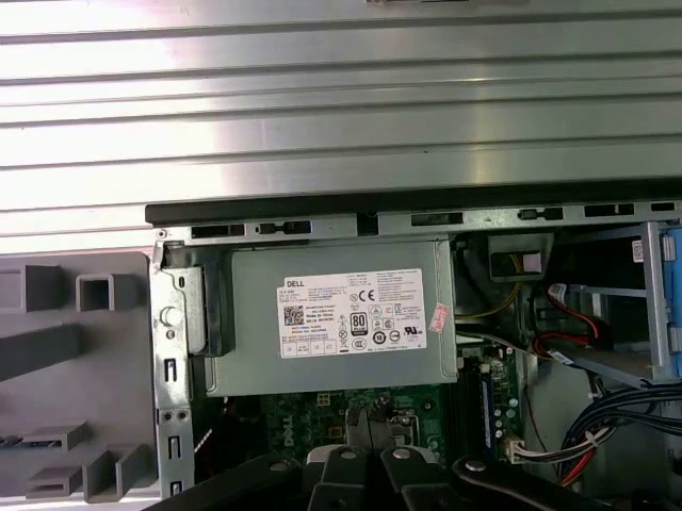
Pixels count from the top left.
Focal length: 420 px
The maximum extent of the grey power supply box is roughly 4.6 inches.
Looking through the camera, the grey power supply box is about 8.8 inches away.
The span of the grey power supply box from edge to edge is 3.0 inches.
